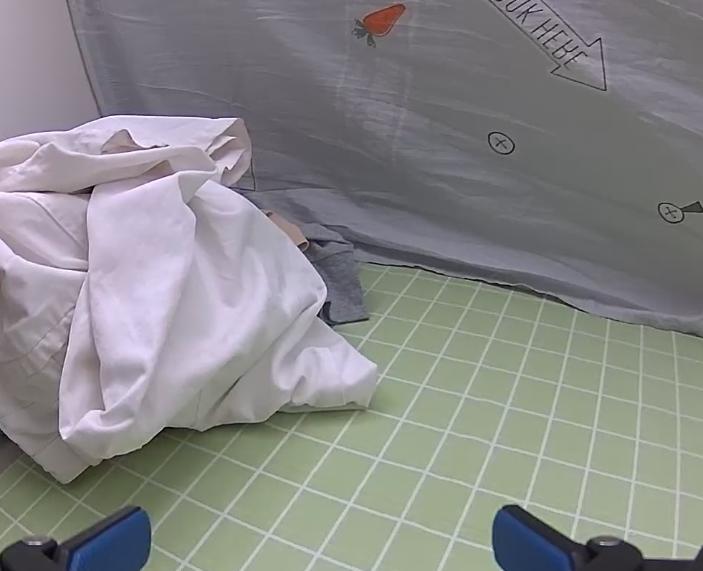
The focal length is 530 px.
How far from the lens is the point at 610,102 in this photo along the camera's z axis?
1.448ft

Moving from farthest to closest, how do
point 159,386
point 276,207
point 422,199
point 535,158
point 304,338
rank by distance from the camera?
1. point 276,207
2. point 422,199
3. point 535,158
4. point 304,338
5. point 159,386

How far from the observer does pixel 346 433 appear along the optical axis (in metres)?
0.414

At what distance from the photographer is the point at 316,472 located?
0.379 metres

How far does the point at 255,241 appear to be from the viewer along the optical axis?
0.440 m

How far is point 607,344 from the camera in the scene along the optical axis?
1.633 feet

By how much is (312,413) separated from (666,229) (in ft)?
1.304

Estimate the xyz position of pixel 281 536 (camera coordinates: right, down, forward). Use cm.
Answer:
(-4.7, 16.6, 32.8)

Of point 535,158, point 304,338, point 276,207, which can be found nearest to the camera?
point 304,338

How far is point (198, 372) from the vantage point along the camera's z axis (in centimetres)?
34.6

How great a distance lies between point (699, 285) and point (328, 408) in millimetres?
410

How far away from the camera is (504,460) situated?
1.237 ft

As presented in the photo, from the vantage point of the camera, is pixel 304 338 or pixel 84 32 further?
pixel 84 32

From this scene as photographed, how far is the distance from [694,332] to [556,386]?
0.203m

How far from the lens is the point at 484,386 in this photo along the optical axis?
455 mm

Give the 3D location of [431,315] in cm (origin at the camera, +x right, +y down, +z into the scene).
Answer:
(8.4, 3.1, 56.1)

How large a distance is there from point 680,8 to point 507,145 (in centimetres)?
24.2

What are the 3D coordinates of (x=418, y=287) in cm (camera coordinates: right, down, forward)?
(7.7, 0.2, 61.7)

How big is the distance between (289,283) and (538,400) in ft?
0.771

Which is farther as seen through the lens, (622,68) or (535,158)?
(535,158)

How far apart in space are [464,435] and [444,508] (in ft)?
0.244

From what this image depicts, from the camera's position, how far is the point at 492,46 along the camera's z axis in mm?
479

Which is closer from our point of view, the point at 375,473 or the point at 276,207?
the point at 375,473
